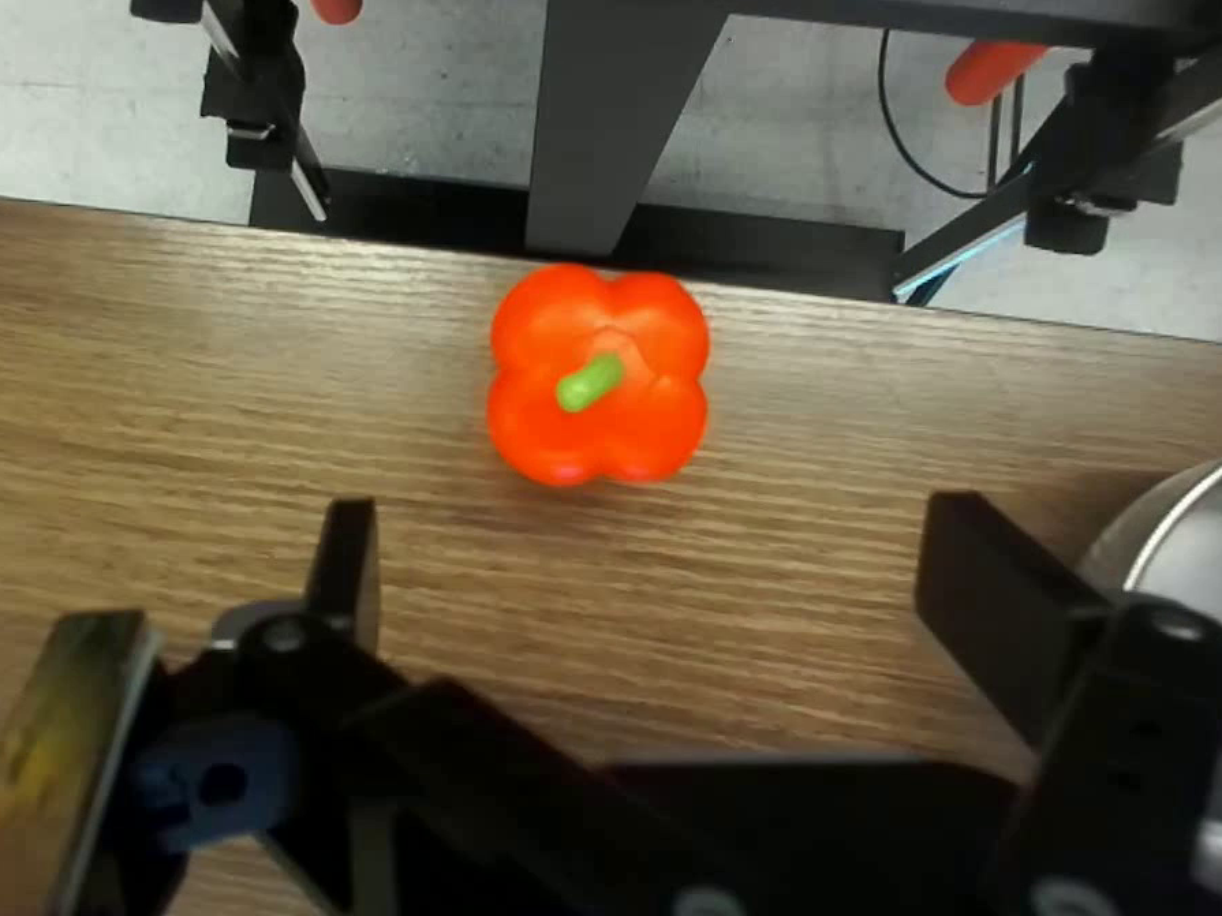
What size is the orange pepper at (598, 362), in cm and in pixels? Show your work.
True size ≈ 4.1 cm
Endpoints: (596, 476), (600, 277)
Size in the image = √((600 − 596)² + (476 − 277)²) = 199 px
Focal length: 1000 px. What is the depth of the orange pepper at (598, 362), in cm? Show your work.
Depth = focal length × true size ÷ size in the image = 1000 × 4.1 ÷ 199 = 20.6 cm
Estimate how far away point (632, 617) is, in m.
0.259
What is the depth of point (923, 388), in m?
0.258
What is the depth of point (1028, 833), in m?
0.075
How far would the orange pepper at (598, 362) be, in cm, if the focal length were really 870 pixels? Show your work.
Depth = focal length × true size ÷ size in the image = 870 × 4.1 ÷ 199 = 17.9 cm
